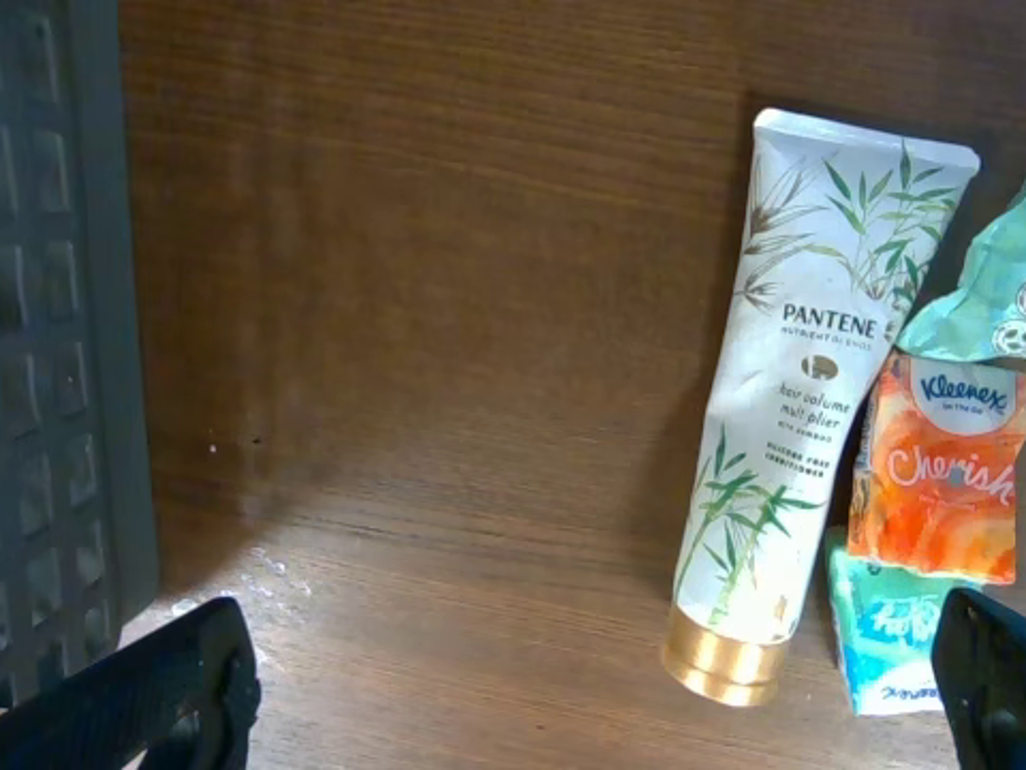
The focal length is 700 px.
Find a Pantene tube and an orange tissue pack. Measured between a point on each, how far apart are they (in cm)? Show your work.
Pantene tube: pixel (856, 189), depth ≈ 23.4 cm
Orange tissue pack: pixel (950, 413), depth ≈ 23.8 cm
Gap in the image plane ≈ 8.3 cm
Depth gap = 23.8 - 23.4 = 0.4 cm
Total distance = √(gap in the image plane² + depth gap²) = √(8.3² + 0.4²) = 8.3 cm
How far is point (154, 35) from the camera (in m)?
0.272
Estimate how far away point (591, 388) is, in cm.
28.5
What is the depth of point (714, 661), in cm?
25.9
